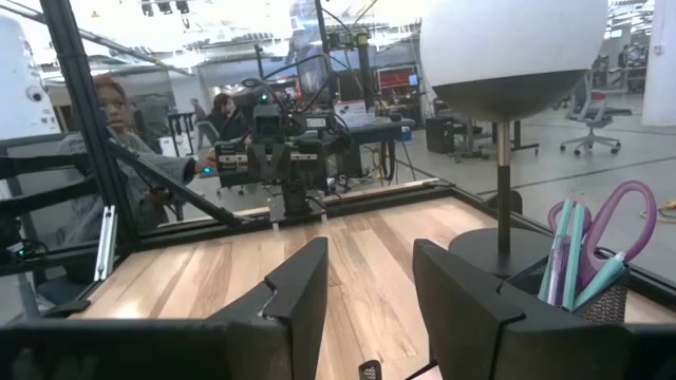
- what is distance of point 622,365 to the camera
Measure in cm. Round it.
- 4 cm.
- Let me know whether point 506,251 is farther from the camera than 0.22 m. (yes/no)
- Yes.
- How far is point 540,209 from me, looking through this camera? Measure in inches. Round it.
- 122 in.
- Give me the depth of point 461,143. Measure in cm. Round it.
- 432 cm.
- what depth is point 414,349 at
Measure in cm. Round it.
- 35 cm.
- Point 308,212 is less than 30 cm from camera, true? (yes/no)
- No.
